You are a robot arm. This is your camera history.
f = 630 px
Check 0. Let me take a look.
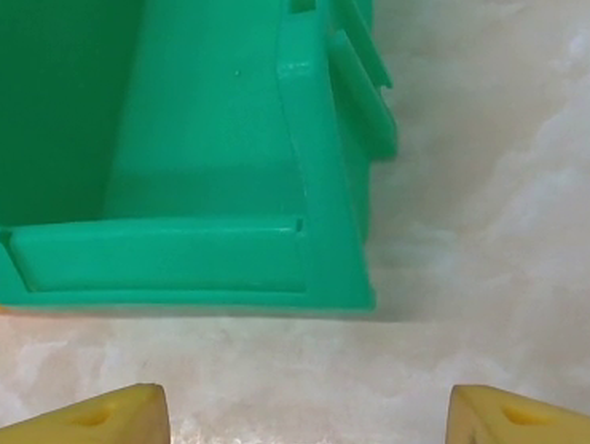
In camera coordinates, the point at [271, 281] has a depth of 16.2 cm.
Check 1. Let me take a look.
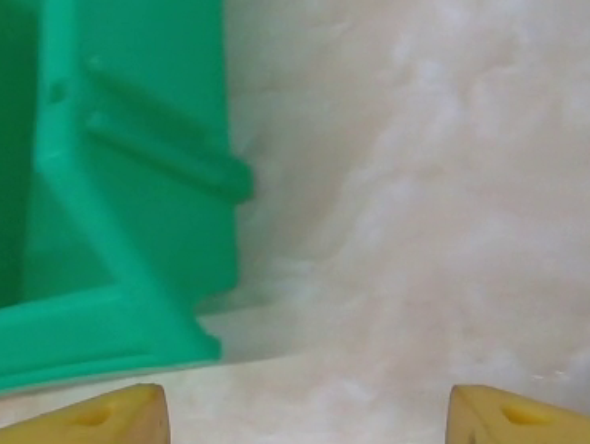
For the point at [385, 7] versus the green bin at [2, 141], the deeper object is the green bin at [2, 141].
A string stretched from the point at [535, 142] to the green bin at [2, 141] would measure 20.3 cm.
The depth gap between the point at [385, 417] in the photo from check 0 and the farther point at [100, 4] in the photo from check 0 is 5.7 cm.
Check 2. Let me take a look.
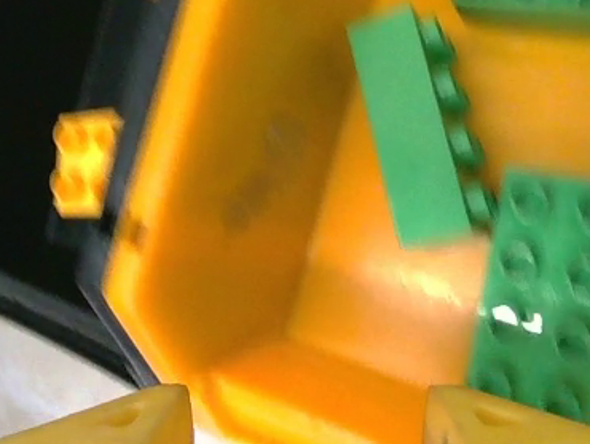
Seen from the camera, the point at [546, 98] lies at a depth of 17.7 cm.
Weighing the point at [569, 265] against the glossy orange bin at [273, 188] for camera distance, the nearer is the point at [569, 265].
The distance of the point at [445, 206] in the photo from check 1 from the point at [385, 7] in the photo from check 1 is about 6.9 cm.
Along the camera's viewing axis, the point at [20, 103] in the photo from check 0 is 19.5 cm out.
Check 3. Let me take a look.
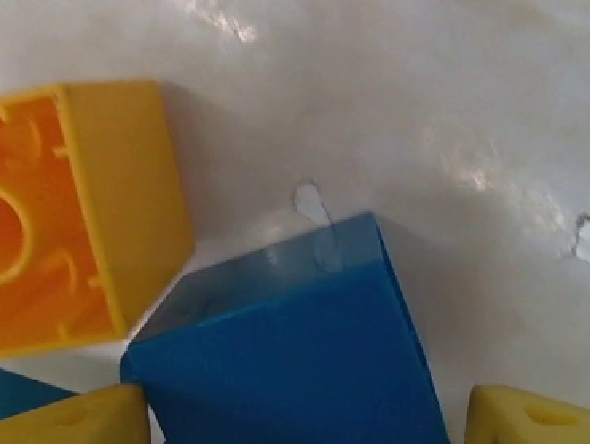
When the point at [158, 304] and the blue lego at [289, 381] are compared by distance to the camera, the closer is the blue lego at [289, 381].
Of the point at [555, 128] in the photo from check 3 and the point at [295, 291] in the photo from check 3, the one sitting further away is the point at [555, 128] in the photo from check 3.
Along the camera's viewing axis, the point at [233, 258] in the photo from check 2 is 17.0 cm out.
